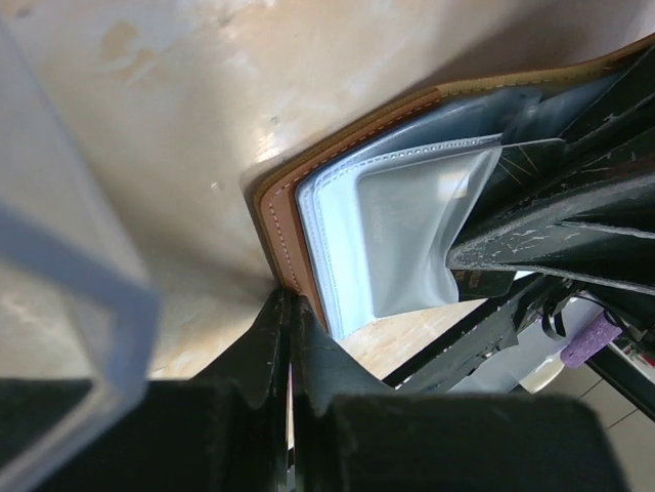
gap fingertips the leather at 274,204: 4.8 cm
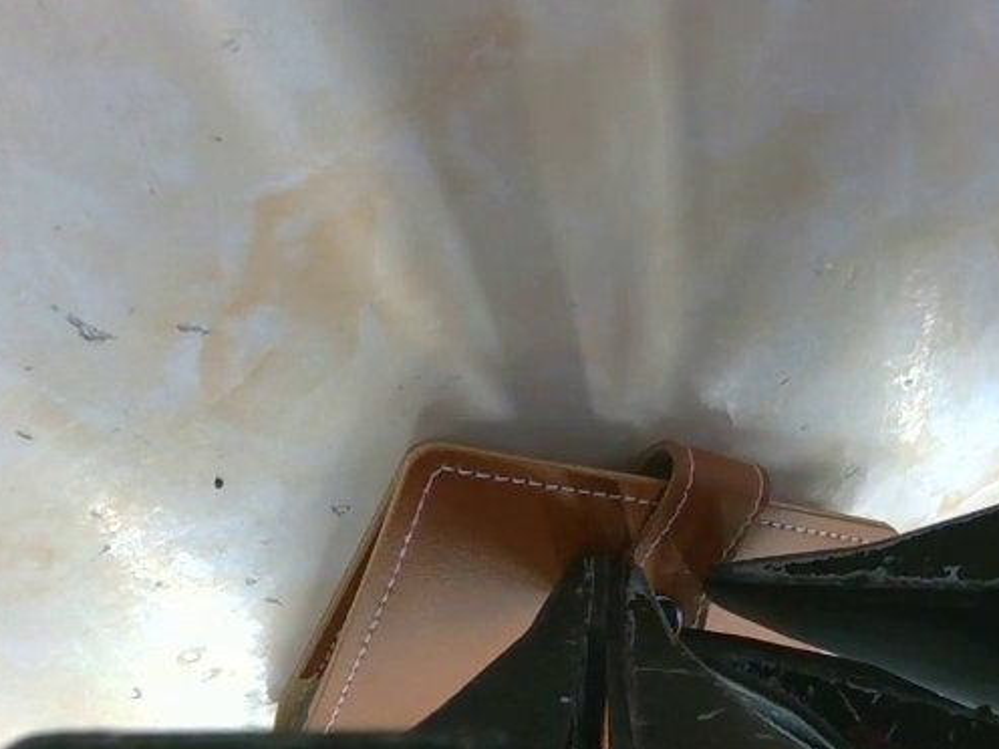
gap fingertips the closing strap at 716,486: 2.6 cm
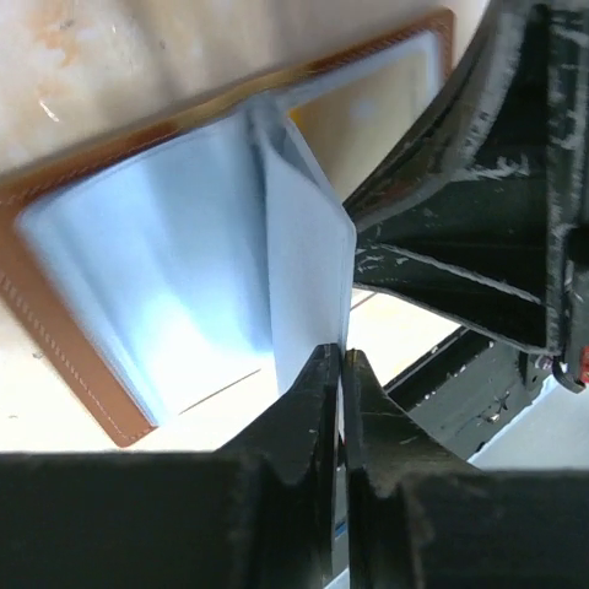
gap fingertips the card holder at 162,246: 6.4 cm
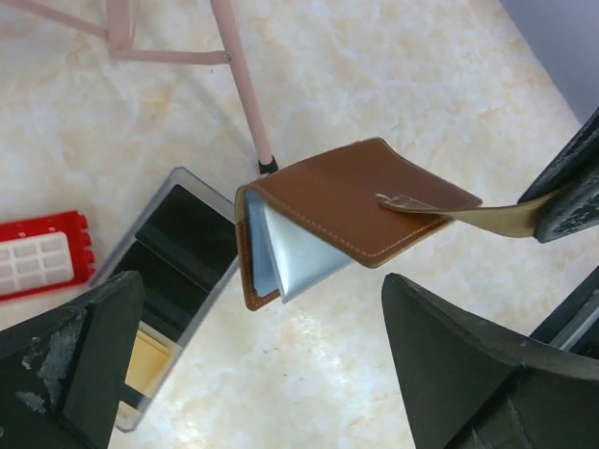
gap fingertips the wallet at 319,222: 4.3 cm
